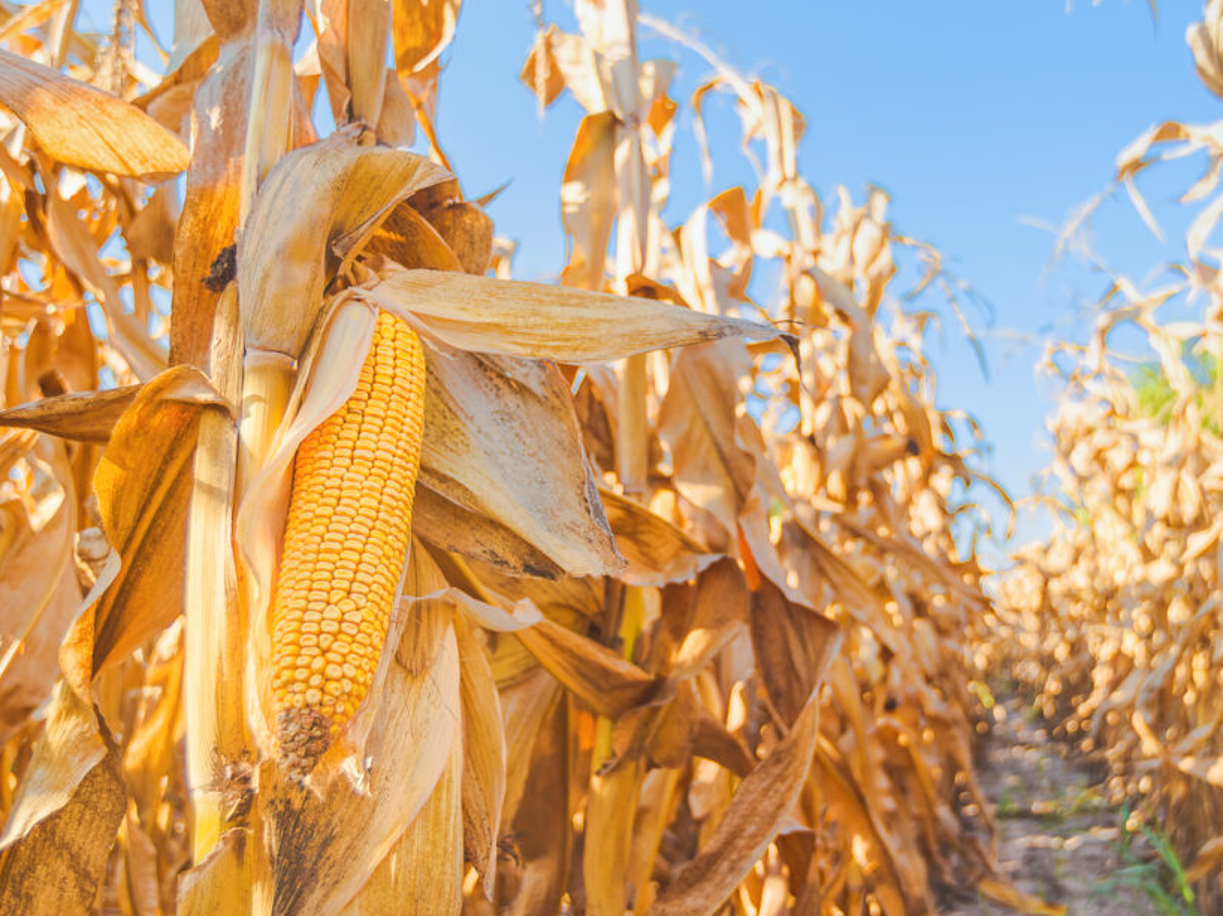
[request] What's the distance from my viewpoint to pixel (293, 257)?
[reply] 0.472 m.
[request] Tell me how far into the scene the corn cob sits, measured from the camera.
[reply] The corn cob sits about 0.410 m away.
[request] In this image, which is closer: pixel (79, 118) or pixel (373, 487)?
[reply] It's pixel (373, 487).
